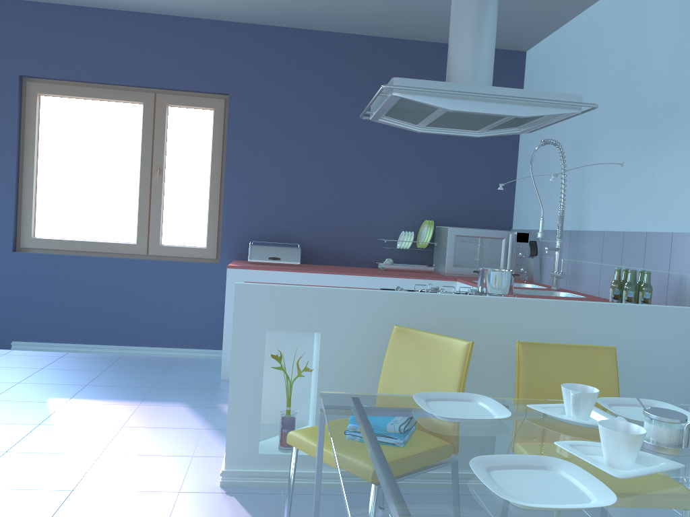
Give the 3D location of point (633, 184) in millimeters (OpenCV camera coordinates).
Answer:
(1502, -387, 3108)

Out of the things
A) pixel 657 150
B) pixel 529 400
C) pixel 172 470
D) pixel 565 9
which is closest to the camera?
pixel 529 400

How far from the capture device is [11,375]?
3.68 meters

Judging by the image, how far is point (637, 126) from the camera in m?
3.10

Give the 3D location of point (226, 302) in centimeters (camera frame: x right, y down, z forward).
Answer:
(-77, 29, 390)

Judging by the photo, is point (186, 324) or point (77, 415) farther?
point (186, 324)

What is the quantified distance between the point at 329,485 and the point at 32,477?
1.15 m

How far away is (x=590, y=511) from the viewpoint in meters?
1.00

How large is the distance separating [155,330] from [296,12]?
8.20ft

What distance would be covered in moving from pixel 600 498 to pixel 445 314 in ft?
4.58

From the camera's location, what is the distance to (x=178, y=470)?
246cm

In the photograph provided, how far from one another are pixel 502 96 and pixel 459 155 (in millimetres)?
2282

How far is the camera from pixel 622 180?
3214 mm

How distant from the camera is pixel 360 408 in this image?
4.92ft

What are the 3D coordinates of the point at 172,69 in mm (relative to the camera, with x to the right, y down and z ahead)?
(-1255, -1382, 4355)

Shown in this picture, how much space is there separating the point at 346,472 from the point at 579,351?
1.22 m

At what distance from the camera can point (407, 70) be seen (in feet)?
14.9

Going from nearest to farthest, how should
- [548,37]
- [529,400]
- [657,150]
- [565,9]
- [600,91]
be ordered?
[529,400] < [657,150] < [600,91] < [565,9] < [548,37]

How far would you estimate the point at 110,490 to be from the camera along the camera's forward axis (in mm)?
2245

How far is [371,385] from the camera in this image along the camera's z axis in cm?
239

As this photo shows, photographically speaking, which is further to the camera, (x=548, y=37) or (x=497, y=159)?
(x=497, y=159)

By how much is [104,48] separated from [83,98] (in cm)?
39

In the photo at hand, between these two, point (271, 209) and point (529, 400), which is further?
point (271, 209)
